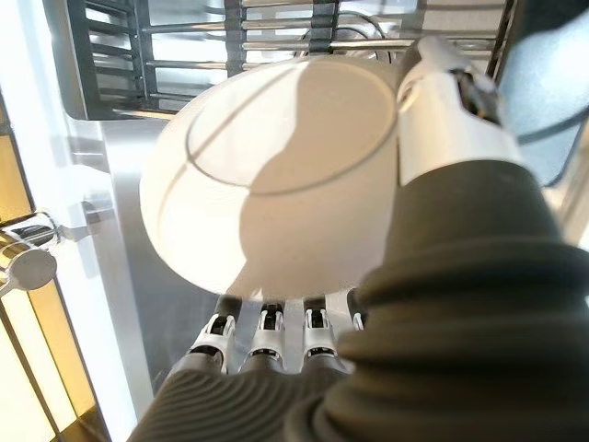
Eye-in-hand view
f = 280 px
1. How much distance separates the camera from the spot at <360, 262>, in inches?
Around 3.4 inches.
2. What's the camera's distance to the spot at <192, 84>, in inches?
Around 11.3 inches.
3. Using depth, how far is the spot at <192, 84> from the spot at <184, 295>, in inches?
Around 11.2 inches.
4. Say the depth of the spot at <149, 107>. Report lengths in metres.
Around 0.294 metres.
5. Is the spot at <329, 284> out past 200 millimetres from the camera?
No.
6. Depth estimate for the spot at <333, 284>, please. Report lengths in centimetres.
Around 8.8 centimetres.
